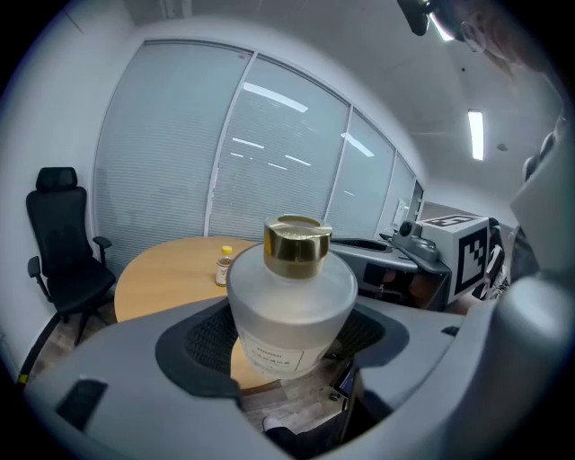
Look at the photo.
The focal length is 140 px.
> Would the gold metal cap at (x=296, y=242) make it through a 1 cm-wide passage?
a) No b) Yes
a) No
